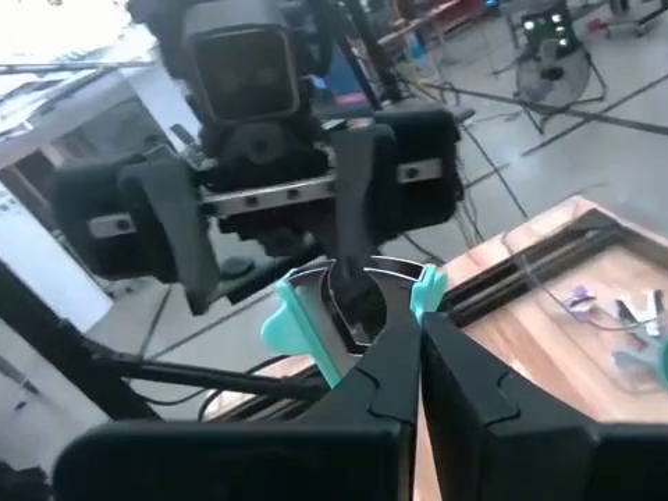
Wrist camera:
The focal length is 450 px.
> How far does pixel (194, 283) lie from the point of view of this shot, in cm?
Maybe 16.0 centimetres.
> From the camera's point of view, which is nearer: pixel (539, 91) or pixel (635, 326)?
pixel (635, 326)
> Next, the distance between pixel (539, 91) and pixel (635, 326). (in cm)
My estimate is 349.3 centimetres.
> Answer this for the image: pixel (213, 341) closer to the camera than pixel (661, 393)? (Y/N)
N
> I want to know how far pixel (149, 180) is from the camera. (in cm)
Its depth is about 19.7 centimetres.
